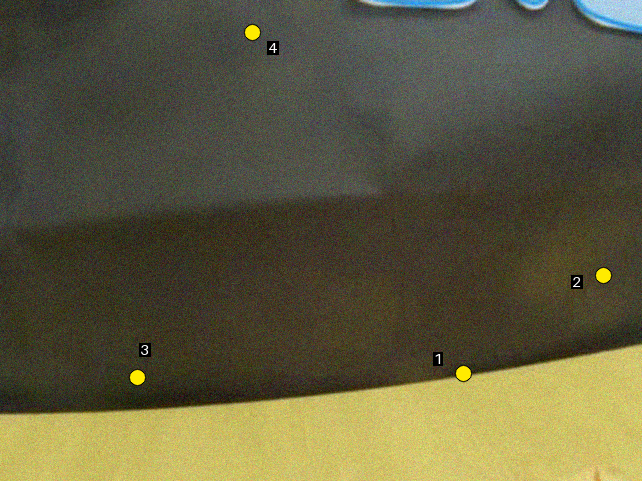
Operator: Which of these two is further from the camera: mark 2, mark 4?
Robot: Mark 2
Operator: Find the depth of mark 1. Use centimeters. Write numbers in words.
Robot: Forty-eight centimetres
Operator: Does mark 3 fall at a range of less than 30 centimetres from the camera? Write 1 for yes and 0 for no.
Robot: 0
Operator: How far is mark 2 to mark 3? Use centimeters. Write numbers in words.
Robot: Forty-seven centimetres
